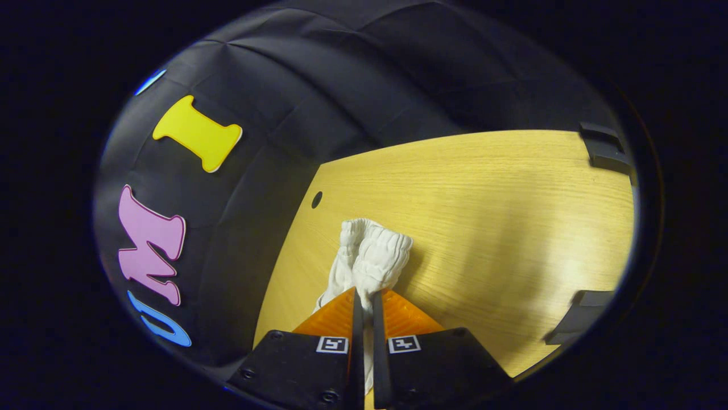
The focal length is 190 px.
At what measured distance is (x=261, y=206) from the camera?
0.530 meters

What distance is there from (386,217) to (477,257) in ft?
0.466

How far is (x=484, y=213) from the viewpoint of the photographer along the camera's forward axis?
0.144 metres

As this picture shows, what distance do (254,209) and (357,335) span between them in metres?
0.569

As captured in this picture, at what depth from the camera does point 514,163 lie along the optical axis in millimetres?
130

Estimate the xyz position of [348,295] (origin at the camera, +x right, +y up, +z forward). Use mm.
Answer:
(-12, -73, 123)

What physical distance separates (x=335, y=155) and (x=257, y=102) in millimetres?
377

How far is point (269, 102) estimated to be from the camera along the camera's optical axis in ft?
1.484

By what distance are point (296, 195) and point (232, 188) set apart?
0.232 m

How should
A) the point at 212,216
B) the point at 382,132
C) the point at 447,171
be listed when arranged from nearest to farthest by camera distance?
the point at 447,171 → the point at 212,216 → the point at 382,132

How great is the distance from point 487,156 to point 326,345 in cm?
22.5

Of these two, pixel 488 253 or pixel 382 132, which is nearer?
pixel 488 253

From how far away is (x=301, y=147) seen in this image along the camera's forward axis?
1.950ft

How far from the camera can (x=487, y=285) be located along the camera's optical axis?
4.39 inches

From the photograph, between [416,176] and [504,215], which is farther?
[416,176]

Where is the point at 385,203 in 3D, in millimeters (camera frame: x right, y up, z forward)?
(30, 11, 267)

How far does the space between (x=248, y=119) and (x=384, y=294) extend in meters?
0.629

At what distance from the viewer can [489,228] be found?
135 millimetres

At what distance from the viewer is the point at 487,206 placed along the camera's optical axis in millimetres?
143

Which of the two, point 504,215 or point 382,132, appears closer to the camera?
point 504,215

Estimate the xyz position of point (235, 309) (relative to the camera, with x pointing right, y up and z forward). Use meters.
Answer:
(-0.467, -0.408, 0.437)

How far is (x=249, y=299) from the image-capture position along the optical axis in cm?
48.8

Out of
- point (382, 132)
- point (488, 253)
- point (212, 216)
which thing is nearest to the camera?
point (488, 253)
